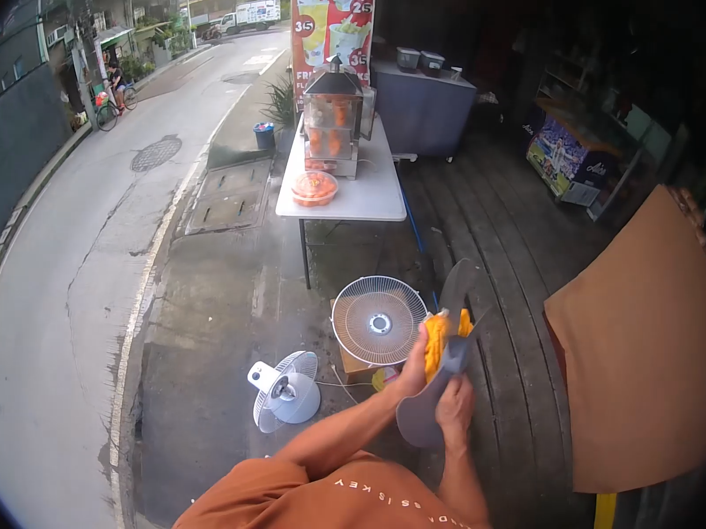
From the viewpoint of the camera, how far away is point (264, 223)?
7.041 feet

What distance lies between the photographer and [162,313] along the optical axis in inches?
66.00

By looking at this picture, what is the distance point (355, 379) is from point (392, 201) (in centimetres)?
98.1

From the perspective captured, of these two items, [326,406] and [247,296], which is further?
[247,296]

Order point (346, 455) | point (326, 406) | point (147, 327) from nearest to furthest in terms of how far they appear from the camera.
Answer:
1. point (346, 455)
2. point (326, 406)
3. point (147, 327)

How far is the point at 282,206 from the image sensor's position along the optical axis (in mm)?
1176

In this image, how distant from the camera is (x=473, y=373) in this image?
1407mm

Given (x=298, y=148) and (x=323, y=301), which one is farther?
(x=323, y=301)

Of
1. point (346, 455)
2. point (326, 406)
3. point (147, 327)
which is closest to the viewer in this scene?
point (346, 455)

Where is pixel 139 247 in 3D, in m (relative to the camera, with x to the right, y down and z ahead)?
(-2.110, -0.167, 2.069)

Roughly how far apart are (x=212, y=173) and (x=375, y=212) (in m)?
2.43

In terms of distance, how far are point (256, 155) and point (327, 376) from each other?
2.39 meters

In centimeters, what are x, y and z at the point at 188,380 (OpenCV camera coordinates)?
(-102.6, 73.9, 136.1)

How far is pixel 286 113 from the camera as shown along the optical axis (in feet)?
7.65

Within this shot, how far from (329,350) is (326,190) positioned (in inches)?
36.04

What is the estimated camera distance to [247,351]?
1.54m

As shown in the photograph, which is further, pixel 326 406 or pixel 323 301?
pixel 323 301

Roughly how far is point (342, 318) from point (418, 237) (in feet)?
3.67

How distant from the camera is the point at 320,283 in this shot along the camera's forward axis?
180.0 centimetres

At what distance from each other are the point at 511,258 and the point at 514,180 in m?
1.09

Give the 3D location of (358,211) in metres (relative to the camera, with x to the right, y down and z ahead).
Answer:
(0.024, -0.239, 1.214)

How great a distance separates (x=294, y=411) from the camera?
1.16 meters

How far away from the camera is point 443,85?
183.3 centimetres
